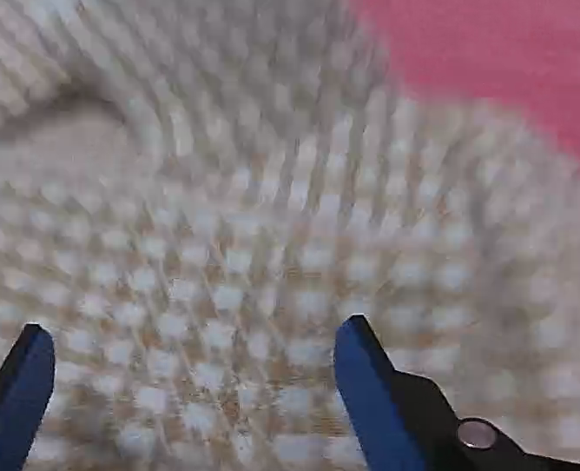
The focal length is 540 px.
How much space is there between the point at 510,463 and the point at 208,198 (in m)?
0.138

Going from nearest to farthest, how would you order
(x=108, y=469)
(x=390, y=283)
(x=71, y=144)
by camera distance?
1. (x=108, y=469)
2. (x=390, y=283)
3. (x=71, y=144)

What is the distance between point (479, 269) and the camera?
163 mm

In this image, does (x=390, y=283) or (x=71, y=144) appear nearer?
(x=390, y=283)

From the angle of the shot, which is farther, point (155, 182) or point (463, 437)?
point (155, 182)

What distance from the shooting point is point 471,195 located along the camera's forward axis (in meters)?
0.179

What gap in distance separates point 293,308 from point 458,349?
0.052 m

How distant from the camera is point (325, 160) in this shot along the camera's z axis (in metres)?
0.195

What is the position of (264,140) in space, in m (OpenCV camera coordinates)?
(-0.009, -0.036, 0.199)

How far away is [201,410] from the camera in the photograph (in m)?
0.146

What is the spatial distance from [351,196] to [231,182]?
4.3 cm

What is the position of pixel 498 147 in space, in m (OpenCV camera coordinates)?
(0.077, -0.030, 0.183)

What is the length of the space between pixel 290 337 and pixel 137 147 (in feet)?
0.308

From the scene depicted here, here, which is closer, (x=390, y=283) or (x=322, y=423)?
(x=322, y=423)

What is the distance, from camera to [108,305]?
161 millimetres

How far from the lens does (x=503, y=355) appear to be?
0.483 ft

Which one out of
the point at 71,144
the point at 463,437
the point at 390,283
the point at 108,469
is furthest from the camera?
the point at 71,144

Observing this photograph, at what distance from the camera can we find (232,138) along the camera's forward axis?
7.82 inches

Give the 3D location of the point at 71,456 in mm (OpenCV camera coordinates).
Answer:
(-59, 64, 134)

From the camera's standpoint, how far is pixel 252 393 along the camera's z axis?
0.489ft

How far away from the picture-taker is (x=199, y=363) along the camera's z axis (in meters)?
0.154

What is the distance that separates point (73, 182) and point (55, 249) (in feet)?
0.097

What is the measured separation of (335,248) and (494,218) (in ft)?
0.179
